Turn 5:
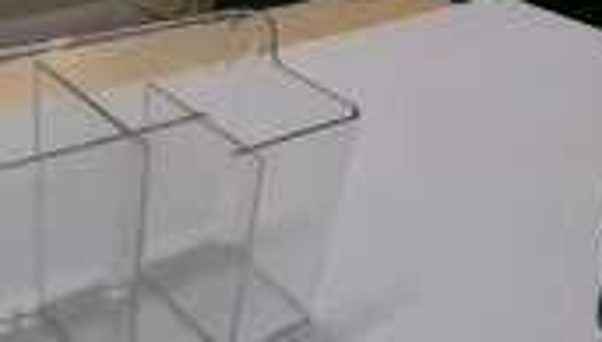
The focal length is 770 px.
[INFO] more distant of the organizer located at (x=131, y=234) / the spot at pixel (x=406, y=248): The spot at pixel (x=406, y=248)
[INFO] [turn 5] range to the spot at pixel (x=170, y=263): 211 millimetres
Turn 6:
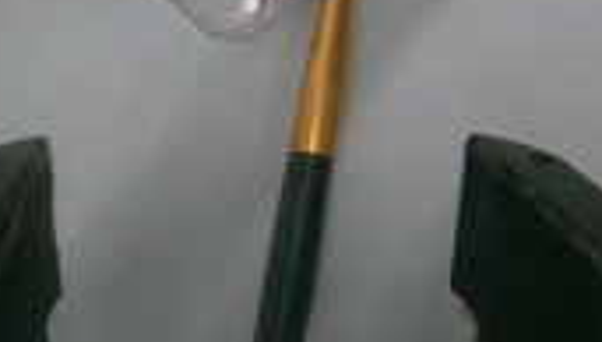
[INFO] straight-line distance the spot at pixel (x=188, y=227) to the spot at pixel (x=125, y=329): 20 millimetres
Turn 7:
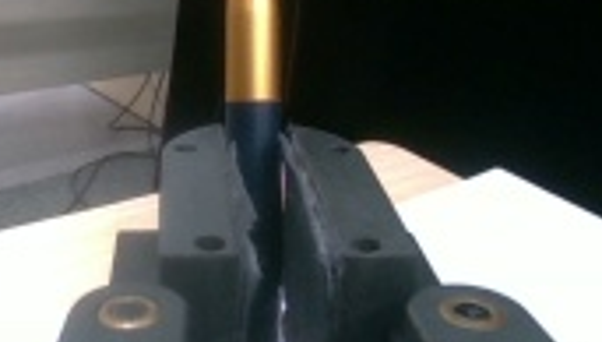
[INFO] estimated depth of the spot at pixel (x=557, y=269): 480 millimetres
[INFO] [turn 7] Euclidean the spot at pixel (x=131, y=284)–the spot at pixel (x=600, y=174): 1285 millimetres
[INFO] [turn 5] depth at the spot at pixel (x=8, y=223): 165 millimetres
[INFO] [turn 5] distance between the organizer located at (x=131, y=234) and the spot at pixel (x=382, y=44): 385 millimetres
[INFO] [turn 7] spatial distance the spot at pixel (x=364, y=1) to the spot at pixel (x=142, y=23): 582 millimetres
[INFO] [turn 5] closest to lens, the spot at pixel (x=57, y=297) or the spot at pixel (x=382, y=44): The spot at pixel (x=57, y=297)
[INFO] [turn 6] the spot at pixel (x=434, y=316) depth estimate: 129 millimetres
